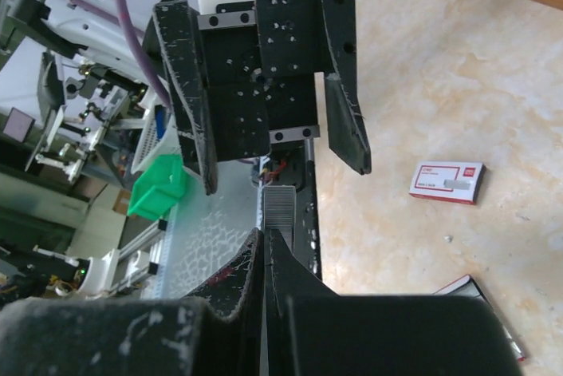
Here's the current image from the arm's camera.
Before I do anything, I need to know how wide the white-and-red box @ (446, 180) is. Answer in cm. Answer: Around 4.1 cm
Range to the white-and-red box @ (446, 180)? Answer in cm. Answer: Around 34.5 cm
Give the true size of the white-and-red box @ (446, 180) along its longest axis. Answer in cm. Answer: Around 6.7 cm
